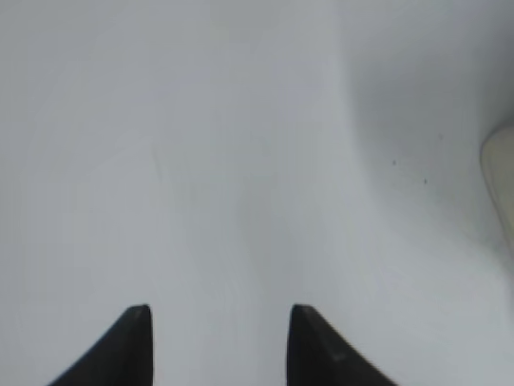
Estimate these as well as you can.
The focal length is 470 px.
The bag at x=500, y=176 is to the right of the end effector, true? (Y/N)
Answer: Y
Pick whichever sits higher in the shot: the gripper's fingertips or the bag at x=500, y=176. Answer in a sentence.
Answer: The bag at x=500, y=176 is higher in the shot.
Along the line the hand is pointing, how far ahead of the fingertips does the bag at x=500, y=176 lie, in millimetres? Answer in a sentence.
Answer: In the gripper's forward direction, the gap from the tips to the bag at x=500, y=176 measures 220 millimetres.
